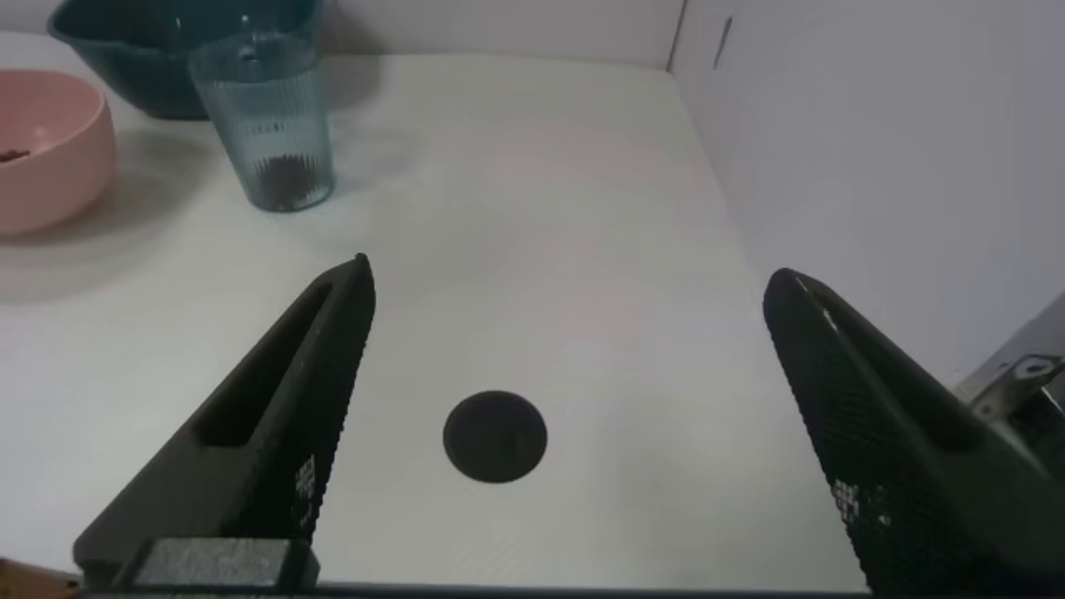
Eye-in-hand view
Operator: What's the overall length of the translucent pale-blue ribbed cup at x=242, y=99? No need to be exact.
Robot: From one end to the other, the translucent pale-blue ribbed cup at x=242, y=99 is roughly 13 centimeters.
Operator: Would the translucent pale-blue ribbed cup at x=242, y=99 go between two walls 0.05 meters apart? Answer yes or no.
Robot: no
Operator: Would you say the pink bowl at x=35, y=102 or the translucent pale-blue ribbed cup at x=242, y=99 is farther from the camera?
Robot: Of the pink bowl at x=35, y=102 and the translucent pale-blue ribbed cup at x=242, y=99, the camera is farther from the pink bowl.
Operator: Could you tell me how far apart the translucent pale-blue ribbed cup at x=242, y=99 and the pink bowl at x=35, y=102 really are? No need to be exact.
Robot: The distance separating the translucent pale-blue ribbed cup at x=242, y=99 and the pink bowl at x=35, y=102 is roughly 21 centimeters.
